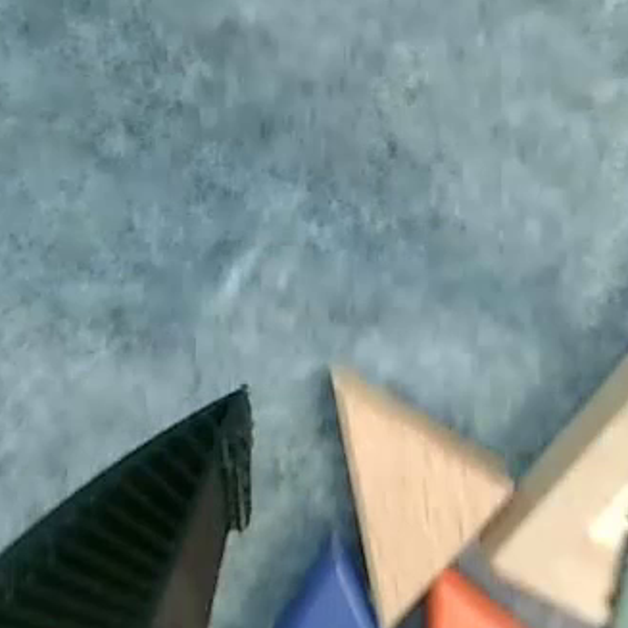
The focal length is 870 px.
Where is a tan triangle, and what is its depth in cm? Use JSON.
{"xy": [413, 486], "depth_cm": 13.0}
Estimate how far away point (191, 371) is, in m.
0.137
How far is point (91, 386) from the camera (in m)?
0.139
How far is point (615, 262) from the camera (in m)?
0.129
